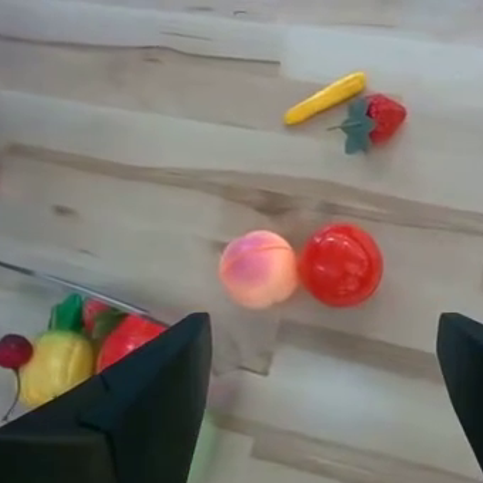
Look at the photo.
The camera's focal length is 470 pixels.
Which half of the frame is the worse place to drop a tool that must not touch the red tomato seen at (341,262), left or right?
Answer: Right
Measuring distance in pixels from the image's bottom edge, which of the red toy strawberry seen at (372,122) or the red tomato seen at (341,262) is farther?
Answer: The red toy strawberry
